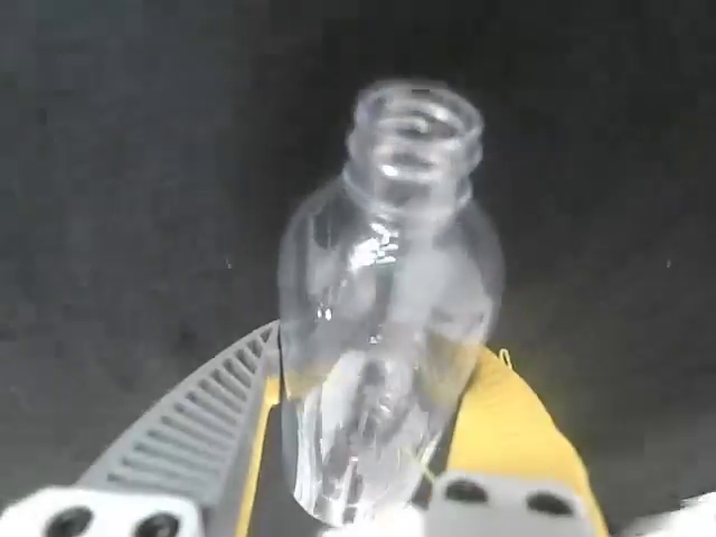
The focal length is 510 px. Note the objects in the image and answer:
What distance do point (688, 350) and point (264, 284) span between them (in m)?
0.145

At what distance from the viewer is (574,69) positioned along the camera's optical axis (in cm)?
9.4

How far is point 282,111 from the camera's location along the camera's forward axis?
0.305ft

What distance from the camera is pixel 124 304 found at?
0.122 meters

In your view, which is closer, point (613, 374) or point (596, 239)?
point (596, 239)

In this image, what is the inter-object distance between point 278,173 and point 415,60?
3.4 cm

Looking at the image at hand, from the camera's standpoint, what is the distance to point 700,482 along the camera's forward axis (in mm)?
268

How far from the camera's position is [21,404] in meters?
0.147

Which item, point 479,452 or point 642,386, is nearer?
point 479,452

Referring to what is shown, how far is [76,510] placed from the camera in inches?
2.82

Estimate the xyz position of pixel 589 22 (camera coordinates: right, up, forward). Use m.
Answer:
(0.043, 0.042, 0.089)

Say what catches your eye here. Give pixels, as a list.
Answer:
- uncapped bottle (393, 281)

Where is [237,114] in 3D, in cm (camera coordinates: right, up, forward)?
(-1.9, 2.7, 9.2)

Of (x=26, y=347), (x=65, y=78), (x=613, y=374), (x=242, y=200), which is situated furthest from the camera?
(x=613, y=374)

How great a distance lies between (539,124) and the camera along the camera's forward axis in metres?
0.101

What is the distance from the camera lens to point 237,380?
0.348 feet

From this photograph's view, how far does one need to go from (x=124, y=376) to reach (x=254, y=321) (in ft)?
0.136

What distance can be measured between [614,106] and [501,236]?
0.119 feet
